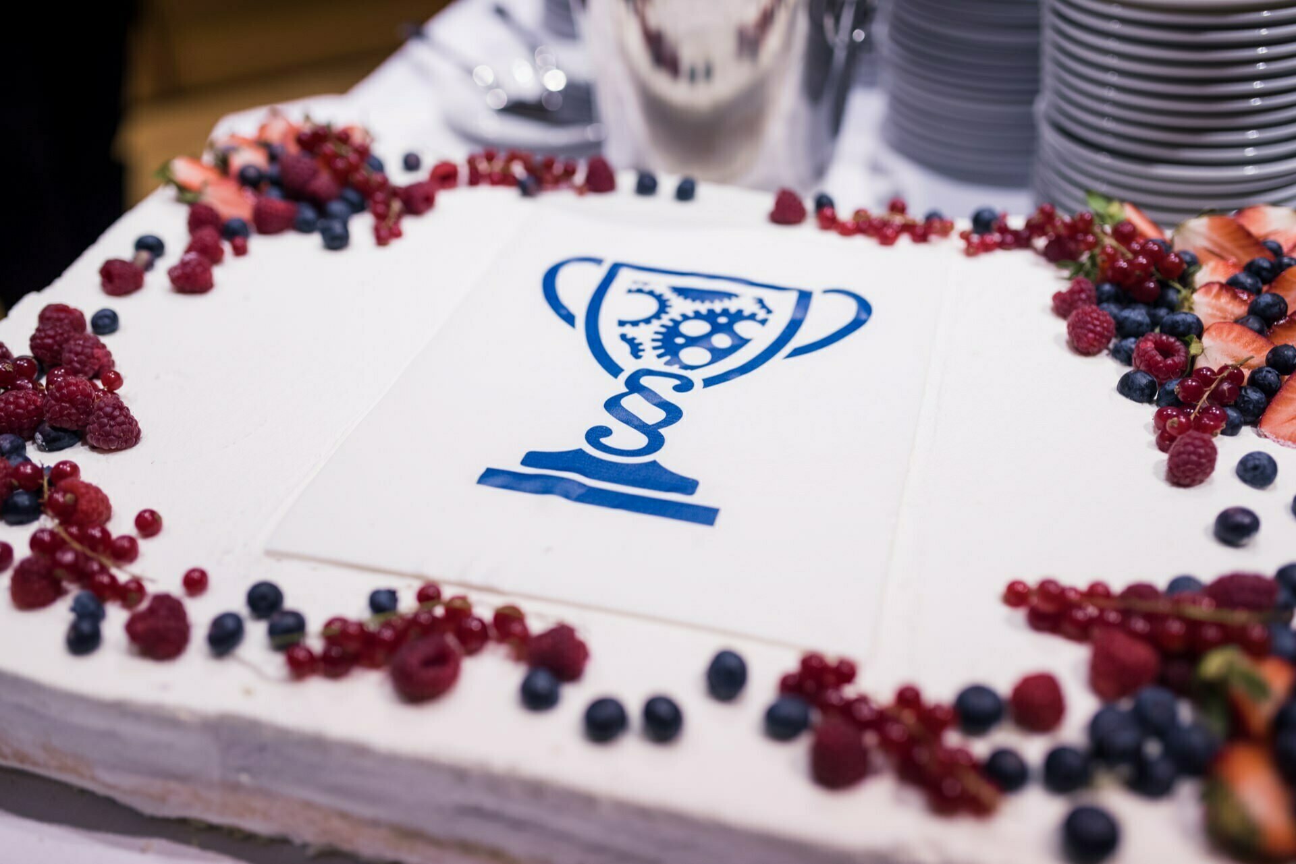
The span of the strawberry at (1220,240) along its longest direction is 4 cm.
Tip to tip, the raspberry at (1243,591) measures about 2 cm.
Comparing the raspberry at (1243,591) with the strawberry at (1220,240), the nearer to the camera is the raspberry.
